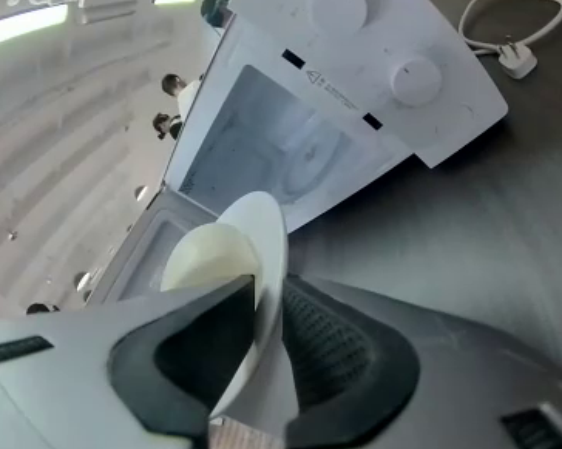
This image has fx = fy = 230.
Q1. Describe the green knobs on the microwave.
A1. The knobs on the microwave are white, not green.

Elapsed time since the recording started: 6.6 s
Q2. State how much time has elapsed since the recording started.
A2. 6.6 s

Q3. Estimate how far the spot at pixel (399,269) lies from the point at (207,261) in the physical scene. Use centimeters. Just the number.
A3. 18

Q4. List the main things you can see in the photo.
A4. A gripper holding a white plate or saucer with a pale cup-like object, an open white microwave, a power plug, a dark tabletop and a few people in the background.

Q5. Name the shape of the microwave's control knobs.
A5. Round

